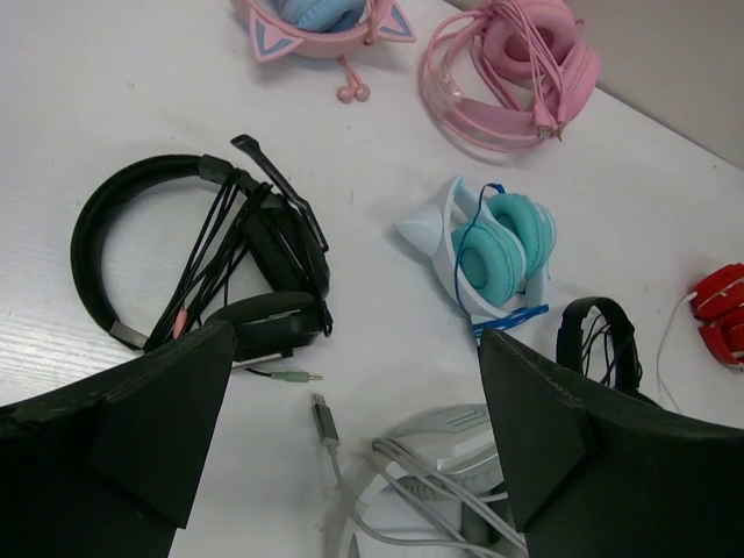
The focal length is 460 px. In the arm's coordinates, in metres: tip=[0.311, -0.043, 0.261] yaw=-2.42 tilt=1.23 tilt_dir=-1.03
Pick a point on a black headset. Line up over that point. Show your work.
Black headset: at (274, 227)
Going straight down, the gripper lands at: (229, 387)
Offset right in the picture ≈ 0.011 m
Offset up in the picture ≈ 0.112 m
Picture right, in the arm's axes = (cos(yaw), sin(yaw)) = (cos(-2.42), sin(-2.42)) = (-0.751, -0.661)
Picture up, in the arm's axes = (-sin(yaw), cos(yaw)) = (0.661, -0.751)
Move = offset right * picture right + offset up * picture up = 0.011 * (-0.751, -0.661) + 0.112 * (0.661, -0.751) = (0.066, -0.091) m
Goal = tip + move = (0.311, -0.043) + (0.066, -0.091) = (0.377, -0.134) m
Length of the move = sqrt(0.066^2 + (-0.091)^2) = 0.112 m
Lined up before the move (within 0.02 m)? 0.112 >= 0.02, so no
